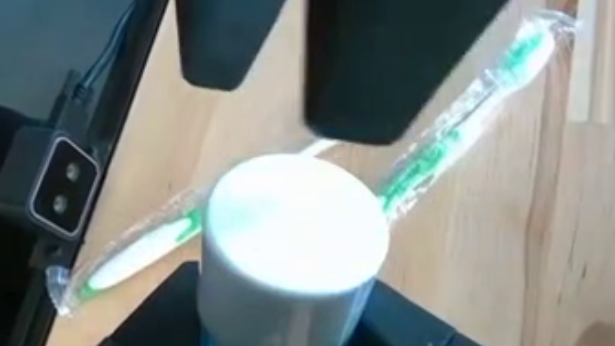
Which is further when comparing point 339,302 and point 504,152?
point 504,152

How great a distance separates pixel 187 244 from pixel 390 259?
0.101m

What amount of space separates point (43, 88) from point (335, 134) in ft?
4.662

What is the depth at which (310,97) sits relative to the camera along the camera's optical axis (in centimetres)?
6.8

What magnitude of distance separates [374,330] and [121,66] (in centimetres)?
30.6

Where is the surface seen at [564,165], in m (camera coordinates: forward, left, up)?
(0.298, -0.118, 0.003)

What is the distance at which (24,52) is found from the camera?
54.57 inches

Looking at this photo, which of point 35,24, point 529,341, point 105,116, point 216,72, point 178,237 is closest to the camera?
point 216,72

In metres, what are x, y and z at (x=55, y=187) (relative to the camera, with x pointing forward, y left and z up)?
(0.279, 0.124, -0.007)

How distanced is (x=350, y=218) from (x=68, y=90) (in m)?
0.267

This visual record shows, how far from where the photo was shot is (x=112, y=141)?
32.9 cm

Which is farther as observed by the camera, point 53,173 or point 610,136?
point 610,136

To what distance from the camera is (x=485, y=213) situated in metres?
0.293

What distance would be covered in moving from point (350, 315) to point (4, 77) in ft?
4.947

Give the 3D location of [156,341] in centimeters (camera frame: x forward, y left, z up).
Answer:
(7.0, 1.8, -2.1)

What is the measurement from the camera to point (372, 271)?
0.070 metres

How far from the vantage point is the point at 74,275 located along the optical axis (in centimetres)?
29.7

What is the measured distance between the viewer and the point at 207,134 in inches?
12.79

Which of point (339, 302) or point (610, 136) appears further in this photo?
point (610, 136)

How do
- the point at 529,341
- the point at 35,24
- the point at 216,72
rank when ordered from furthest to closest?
the point at 35,24
the point at 529,341
the point at 216,72

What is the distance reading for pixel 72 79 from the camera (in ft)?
0.997

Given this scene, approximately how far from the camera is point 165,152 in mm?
324

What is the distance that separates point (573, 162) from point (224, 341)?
260mm
